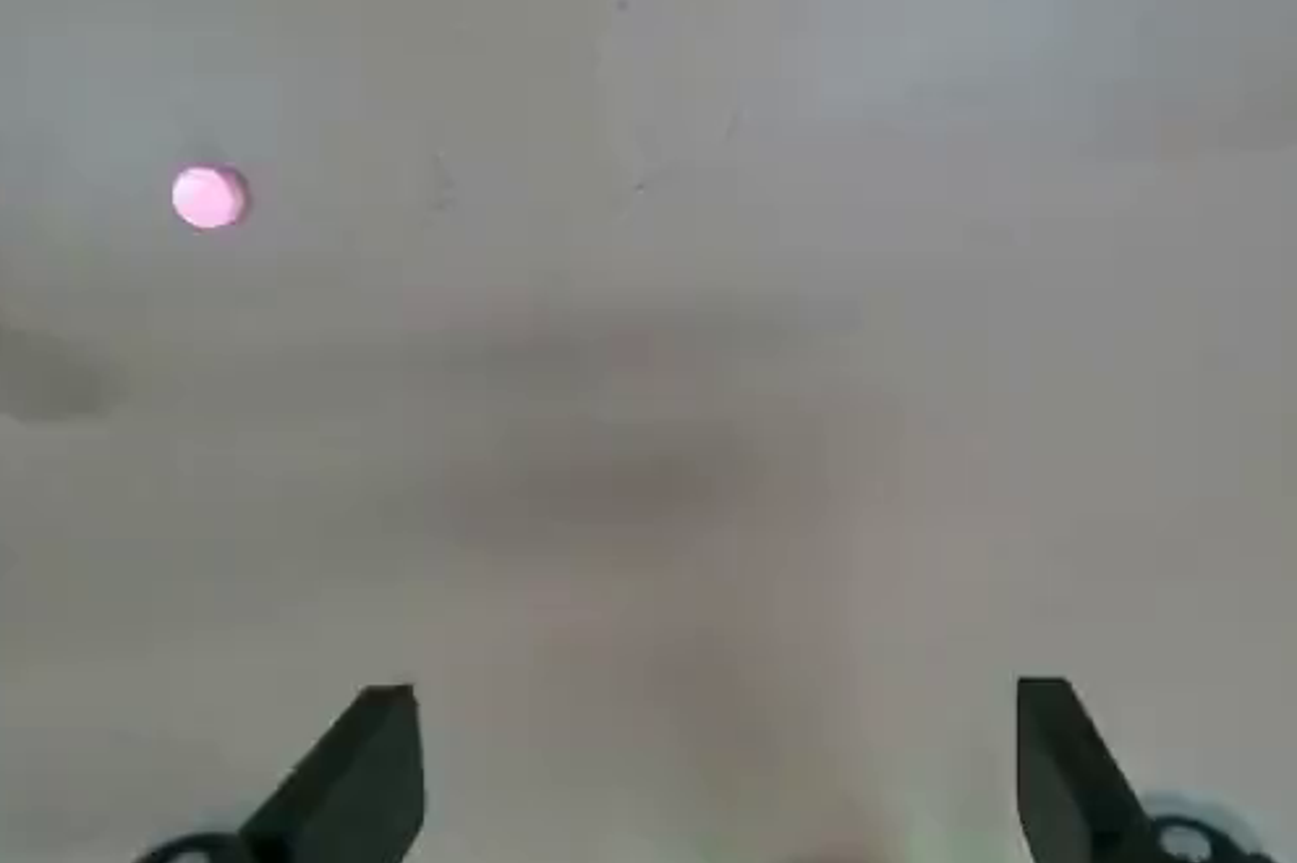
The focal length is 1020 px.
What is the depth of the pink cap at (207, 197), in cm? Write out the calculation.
Physical size ≈ 4.6 cm
Edge pixels: (173, 197), (247, 197)
Size in the image = 247 - 173 = 74 px
Depth = focal length · physical size / size in the image = 1020 · 4.6 / 74 = 63.4 cm
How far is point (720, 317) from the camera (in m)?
0.665
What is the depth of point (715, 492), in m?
0.687
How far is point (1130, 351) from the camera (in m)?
0.661
